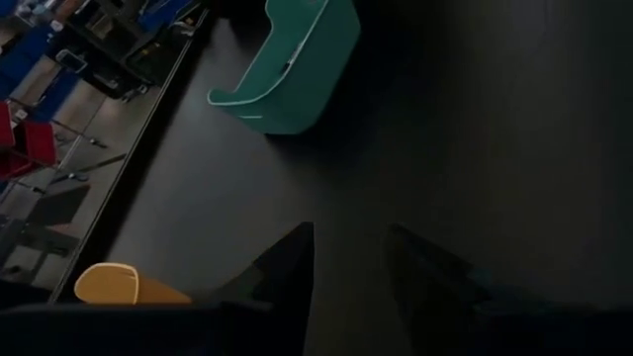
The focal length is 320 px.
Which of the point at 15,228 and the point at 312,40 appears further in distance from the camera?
the point at 15,228

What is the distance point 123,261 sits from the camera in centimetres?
35.7

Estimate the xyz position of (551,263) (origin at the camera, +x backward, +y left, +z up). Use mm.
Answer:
(-140, -103, -36)

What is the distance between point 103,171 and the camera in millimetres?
2954

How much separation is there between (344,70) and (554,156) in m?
0.189

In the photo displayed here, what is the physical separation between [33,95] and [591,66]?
4.543 metres

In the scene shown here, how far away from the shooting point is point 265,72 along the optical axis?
336 mm

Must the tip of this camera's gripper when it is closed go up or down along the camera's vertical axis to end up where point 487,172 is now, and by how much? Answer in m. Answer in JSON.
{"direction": "up", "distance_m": 0.024}

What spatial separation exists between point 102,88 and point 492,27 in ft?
13.838

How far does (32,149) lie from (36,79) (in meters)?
1.055

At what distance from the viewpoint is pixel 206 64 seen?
516 mm

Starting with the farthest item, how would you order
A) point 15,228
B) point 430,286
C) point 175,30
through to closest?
point 15,228
point 175,30
point 430,286

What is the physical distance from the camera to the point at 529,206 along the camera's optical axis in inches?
6.14

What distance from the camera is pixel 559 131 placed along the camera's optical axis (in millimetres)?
165

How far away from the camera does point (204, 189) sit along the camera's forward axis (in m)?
0.335

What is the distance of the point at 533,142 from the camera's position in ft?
0.557

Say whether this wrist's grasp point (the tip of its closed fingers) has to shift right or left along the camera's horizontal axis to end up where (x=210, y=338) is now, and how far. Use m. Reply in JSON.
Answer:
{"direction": "left", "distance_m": 0.022}

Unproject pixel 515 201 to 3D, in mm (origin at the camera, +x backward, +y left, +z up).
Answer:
(-161, -100, -10)

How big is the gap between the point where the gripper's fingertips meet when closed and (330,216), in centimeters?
11.4

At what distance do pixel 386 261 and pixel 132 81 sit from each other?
3.924 meters

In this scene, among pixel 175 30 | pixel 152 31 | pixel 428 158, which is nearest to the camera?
pixel 428 158

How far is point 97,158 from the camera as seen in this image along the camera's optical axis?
324.8 centimetres

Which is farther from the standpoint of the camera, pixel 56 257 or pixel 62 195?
pixel 62 195

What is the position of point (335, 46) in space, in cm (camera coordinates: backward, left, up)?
(-27.4, -1.5, 11.5)

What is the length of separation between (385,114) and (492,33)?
0.297 feet

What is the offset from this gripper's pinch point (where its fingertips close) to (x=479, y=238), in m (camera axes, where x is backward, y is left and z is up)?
(-0.052, -0.071, -0.010)

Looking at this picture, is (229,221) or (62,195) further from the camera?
(62,195)
